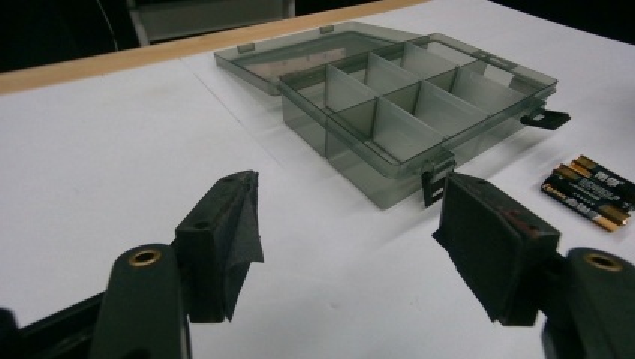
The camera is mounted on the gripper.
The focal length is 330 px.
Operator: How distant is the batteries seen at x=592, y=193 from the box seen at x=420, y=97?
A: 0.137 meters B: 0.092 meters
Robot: A: 0.137 meters
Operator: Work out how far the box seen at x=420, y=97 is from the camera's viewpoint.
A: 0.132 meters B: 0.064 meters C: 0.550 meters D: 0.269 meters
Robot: D: 0.269 meters
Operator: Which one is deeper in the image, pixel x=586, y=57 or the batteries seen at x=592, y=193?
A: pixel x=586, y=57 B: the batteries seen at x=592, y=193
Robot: A: pixel x=586, y=57
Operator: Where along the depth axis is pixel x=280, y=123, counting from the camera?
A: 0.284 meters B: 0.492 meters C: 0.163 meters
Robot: A: 0.284 meters
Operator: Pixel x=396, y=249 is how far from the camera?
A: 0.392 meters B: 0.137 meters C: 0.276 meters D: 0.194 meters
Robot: D: 0.194 meters
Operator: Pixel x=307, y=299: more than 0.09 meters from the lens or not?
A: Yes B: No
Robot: A: Yes
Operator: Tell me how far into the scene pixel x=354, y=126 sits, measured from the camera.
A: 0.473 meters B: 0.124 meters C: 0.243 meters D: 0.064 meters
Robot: C: 0.243 meters
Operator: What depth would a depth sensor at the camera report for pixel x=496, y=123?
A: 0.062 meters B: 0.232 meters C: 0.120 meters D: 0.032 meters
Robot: B: 0.232 meters
